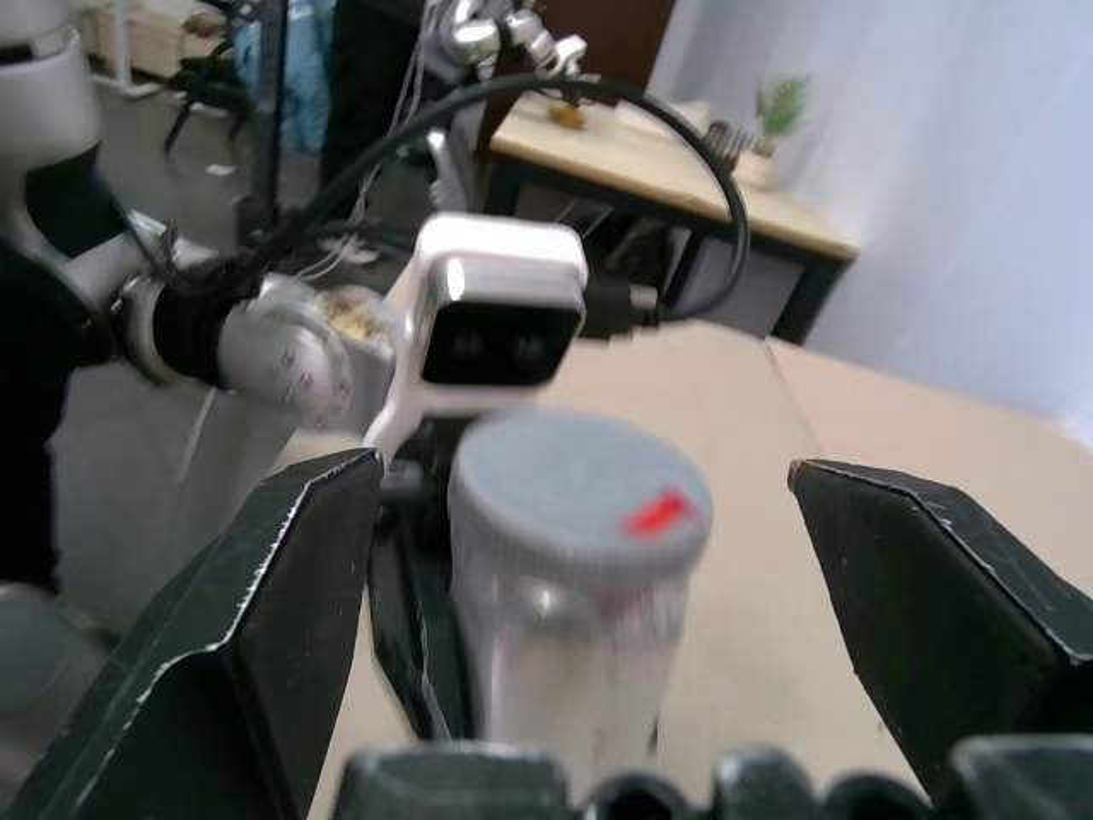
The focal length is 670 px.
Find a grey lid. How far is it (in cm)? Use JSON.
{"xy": [581, 486], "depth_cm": 11.6}
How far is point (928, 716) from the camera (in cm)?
7.3
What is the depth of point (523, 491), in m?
0.11
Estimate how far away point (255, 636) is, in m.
0.06
